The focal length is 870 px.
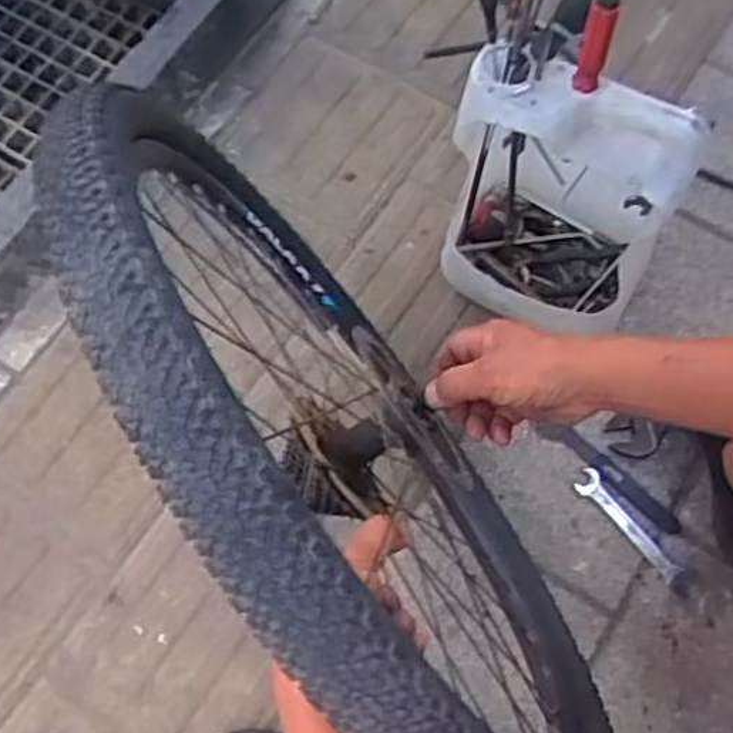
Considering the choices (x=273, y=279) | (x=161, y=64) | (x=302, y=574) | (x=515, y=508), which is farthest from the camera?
(x=161, y=64)

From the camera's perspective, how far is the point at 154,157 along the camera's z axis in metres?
0.67

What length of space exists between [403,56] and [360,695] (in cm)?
105.2

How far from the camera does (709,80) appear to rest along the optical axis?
120.9 cm

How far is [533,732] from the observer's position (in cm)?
62.1

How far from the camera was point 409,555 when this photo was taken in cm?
61.5

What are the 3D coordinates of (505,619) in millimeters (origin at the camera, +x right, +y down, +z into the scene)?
(125, 226, 775)

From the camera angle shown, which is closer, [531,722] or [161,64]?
[531,722]

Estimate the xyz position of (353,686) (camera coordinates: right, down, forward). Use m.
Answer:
(-0.006, 0.142, 0.386)

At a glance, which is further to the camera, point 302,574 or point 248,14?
point 248,14

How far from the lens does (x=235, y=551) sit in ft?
1.25

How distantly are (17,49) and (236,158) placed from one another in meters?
0.43

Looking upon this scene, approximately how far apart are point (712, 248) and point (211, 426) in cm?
89.4

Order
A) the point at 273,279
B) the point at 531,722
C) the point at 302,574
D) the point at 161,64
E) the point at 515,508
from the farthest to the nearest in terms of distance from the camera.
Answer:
the point at 161,64, the point at 515,508, the point at 273,279, the point at 531,722, the point at 302,574

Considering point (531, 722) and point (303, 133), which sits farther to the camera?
point (303, 133)

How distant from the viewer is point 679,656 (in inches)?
36.45

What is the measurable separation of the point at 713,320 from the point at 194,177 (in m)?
0.67

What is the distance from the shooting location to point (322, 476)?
0.66 m

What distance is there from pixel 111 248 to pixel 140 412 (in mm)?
86

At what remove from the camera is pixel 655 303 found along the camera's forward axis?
108.2cm

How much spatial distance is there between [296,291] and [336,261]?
0.24 m

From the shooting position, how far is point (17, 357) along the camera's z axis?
1094 millimetres

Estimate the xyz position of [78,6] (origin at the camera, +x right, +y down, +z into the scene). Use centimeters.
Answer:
(-43.7, -54.7, 134.9)
